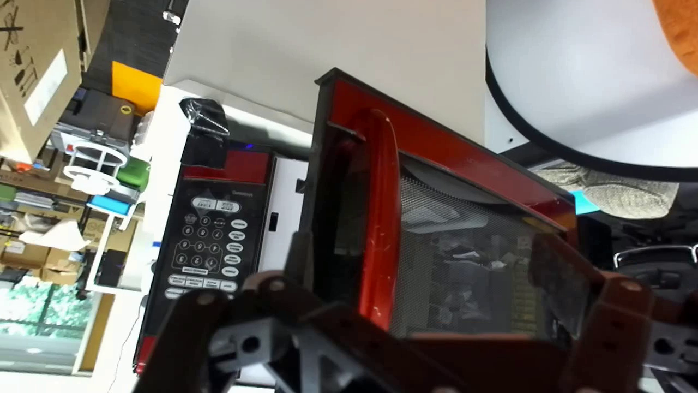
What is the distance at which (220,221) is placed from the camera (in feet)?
1.452

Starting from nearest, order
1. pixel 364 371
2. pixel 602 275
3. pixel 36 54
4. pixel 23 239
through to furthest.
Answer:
pixel 364 371
pixel 602 275
pixel 36 54
pixel 23 239

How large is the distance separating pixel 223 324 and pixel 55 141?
308.7cm

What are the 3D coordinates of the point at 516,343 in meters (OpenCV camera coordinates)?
(0.040, 0.034, 0.095)

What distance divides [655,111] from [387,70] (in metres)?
0.465

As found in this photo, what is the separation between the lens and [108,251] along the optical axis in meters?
3.609

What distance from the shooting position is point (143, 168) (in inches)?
106.23

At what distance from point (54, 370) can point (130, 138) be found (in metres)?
2.951

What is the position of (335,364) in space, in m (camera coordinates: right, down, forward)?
(-0.003, 0.036, 0.088)

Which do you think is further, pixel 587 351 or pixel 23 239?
pixel 23 239

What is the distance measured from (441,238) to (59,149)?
3.039 metres

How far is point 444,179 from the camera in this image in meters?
0.371

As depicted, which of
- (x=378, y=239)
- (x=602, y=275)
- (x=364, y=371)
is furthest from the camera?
(x=378, y=239)

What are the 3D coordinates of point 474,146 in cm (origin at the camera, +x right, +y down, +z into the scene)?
(12.5, -5.2, 39.7)

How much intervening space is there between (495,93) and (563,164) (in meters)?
0.254

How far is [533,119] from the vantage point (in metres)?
0.914

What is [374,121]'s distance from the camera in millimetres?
298

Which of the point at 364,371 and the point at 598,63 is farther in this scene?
the point at 598,63

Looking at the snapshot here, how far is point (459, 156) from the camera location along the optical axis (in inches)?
15.03

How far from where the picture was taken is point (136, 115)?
273.2 cm

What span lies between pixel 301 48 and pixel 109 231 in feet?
11.552

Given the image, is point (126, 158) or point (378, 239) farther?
point (126, 158)

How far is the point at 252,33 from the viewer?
48.5 cm
